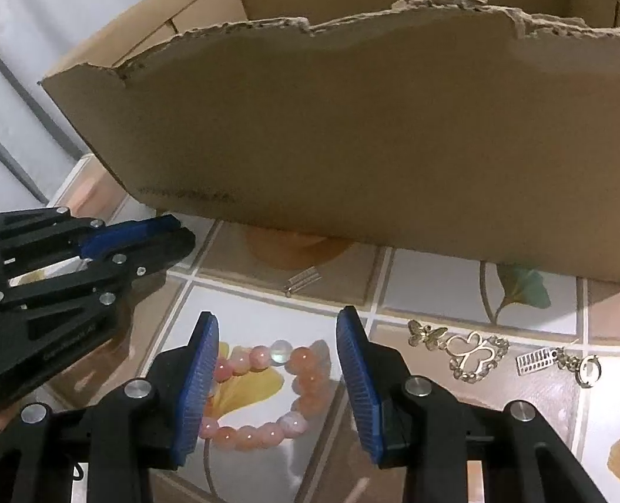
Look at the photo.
the spot at pixel (87, 324) camera range (centimetres) ... 11.9
viewer distance to the spot at pixel (138, 237) (centimetres) ... 17.9
camera-to-spot at pixel (269, 327) distance (centimetres) ... 15.7
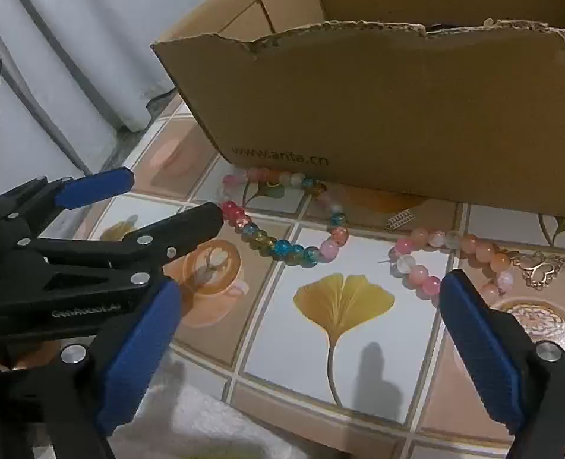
the spot at pixel (125, 3) camera range (centimetres) ... 118.0
viewer distance to the spot at pixel (373, 316) (centimetres) ... 17.1
camera-to-spot at pixel (248, 129) distance (centimetres) ... 22.6
